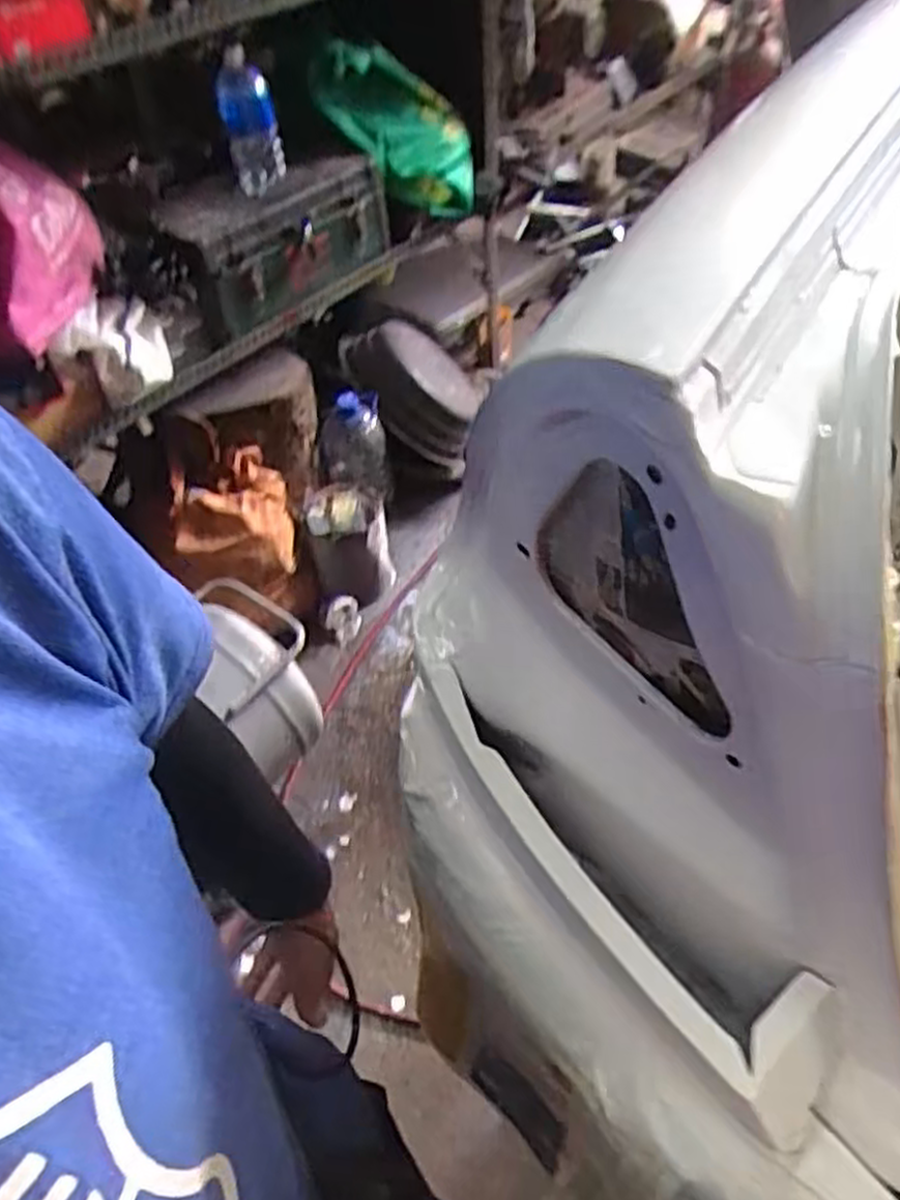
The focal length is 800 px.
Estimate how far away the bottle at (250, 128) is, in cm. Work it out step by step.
Edges: (229, 43), (269, 188)
Actual span: about 25.2 cm
Apparent span = sqrt((269 - 229)^2 + (188 - 43)^2) = 150 px
Distance = focal length * actual span / apparent span = 800 * 25.2 / 150 = 134.4 cm
